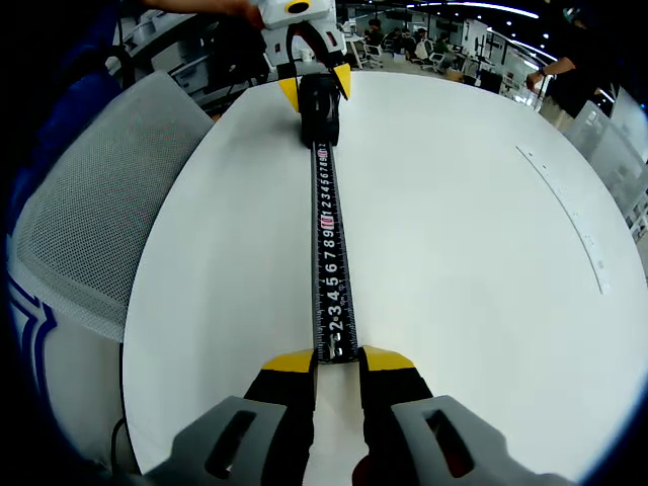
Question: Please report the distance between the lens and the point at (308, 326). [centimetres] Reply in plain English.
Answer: In camera coordinates, the point at (308, 326) has a depth of 14.1 cm.

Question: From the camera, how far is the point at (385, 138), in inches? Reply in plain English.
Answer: The range from the camera to the point at (385, 138) is 10.1 in.

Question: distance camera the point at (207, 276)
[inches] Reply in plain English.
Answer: The point at (207, 276) has a depth from the camera of 6.5 in.

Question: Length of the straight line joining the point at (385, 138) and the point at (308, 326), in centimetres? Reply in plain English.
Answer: The direct distance between the point at (385, 138) and the point at (308, 326) works out to 24.8 cm.

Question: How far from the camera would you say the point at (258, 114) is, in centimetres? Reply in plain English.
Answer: The camera is separated from the point at (258, 114) by 33.7 cm.

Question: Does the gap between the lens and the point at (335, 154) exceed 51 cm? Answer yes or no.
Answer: No.

